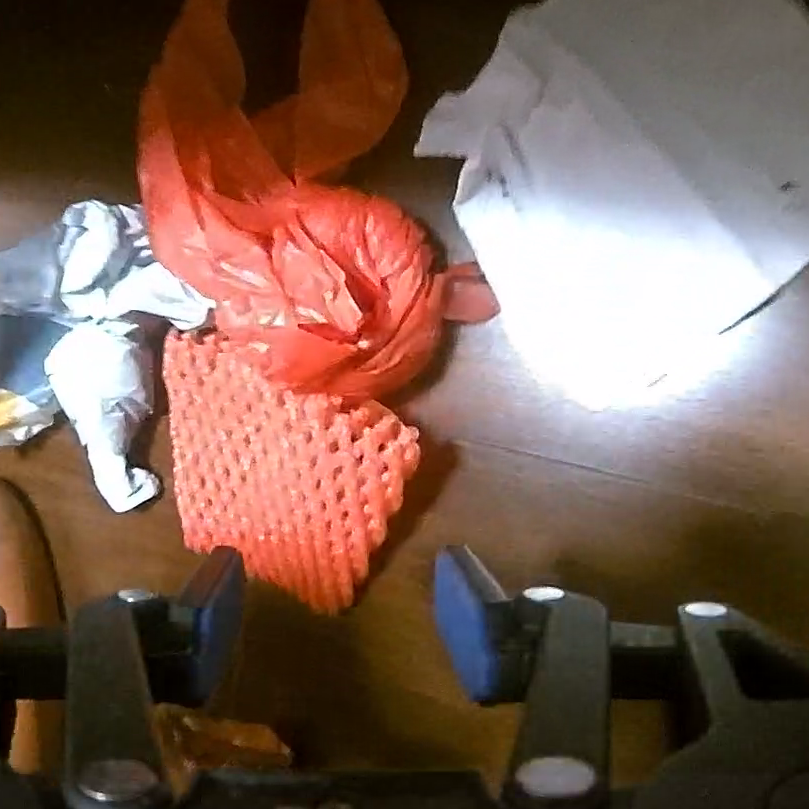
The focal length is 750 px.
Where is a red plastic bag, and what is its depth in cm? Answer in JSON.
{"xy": [318, 276], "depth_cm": 21.4}
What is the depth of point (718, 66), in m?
0.201
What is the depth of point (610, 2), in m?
0.215
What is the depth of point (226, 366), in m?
0.239
